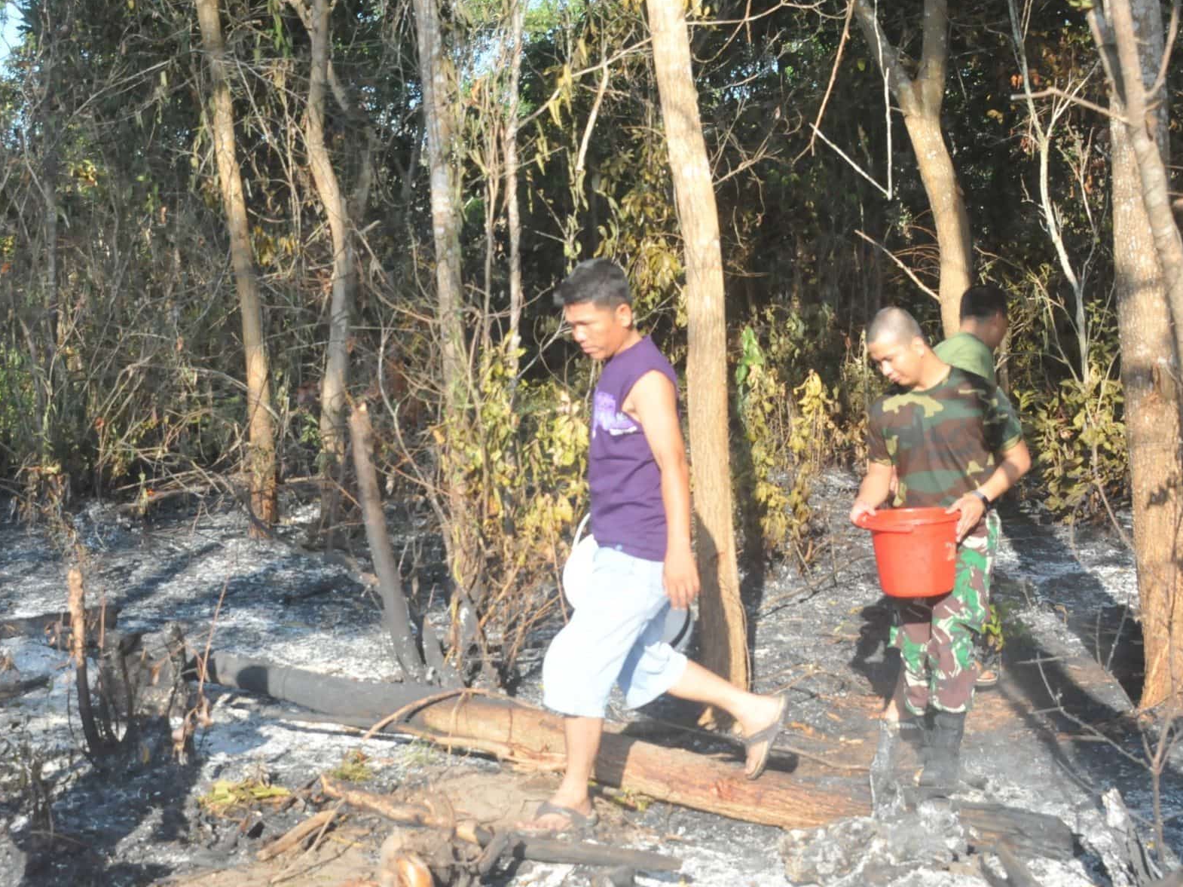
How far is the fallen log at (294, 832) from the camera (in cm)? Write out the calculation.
Opposite edges: (257, 859), (339, 809)
Actual size ≈ 29.0 cm
Size in the image = √((339 - 257)² + (859 - 809)²) = 96 px
Focal length ≈ 1380 px
Distance = focal length × actual size / size in the image = 1380 × 29.0 / 96 = 416.9 cm
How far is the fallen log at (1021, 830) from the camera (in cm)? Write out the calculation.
Opposite edges: (959, 820), (1075, 842)
Actual size ≈ 34.9 cm
Size in the image = √((1075 - 959)² + (842 - 820)²) = 118 px
Distance = focal length × actual size / size in the image = 1380 × 34.9 / 118 = 408.2 cm
